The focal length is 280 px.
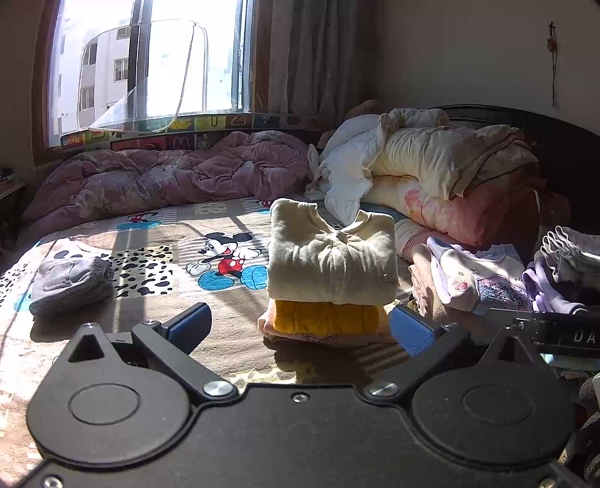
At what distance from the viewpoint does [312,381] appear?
0.416 meters

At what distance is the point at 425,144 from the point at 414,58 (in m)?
1.007

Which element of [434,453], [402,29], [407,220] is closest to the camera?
[434,453]

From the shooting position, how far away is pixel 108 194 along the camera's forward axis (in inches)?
42.29

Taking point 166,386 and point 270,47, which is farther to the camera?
point 270,47

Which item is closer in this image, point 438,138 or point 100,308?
point 100,308

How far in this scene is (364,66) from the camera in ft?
5.153

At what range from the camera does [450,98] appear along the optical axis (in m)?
1.138

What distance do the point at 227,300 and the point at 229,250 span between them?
0.256 m

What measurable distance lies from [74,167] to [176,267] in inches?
40.73

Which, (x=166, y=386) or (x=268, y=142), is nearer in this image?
(x=166, y=386)

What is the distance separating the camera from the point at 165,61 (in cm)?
124.3

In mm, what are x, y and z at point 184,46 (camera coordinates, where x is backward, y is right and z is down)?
(-1214, -672, -1121)

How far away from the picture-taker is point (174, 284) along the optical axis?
2.107ft

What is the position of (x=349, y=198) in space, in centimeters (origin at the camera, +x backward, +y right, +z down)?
(-100.1, 17.5, -15.6)

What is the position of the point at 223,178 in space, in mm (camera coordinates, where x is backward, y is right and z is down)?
(-1334, -386, -317)

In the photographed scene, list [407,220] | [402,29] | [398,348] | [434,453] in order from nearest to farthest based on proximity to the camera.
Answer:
[434,453], [398,348], [407,220], [402,29]

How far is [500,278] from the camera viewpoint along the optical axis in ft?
1.247

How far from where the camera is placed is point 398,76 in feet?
4.586

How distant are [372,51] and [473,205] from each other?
151.9 centimetres

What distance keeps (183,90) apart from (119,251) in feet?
3.225

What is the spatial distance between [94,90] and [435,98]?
193.6 centimetres

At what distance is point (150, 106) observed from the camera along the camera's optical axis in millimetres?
1317
